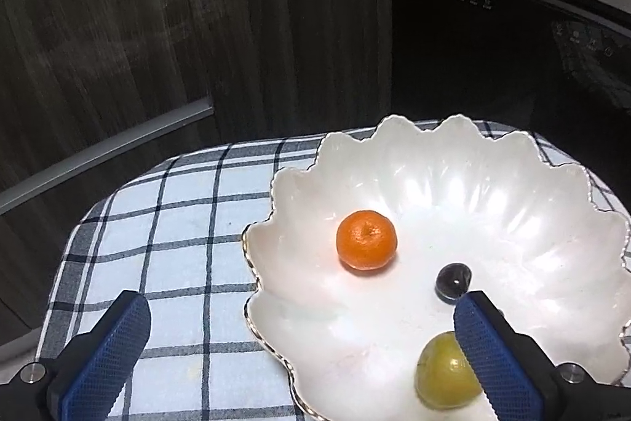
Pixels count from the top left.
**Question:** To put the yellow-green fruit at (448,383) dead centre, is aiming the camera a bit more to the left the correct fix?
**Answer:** no

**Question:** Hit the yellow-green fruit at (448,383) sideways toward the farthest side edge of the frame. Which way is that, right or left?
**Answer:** left

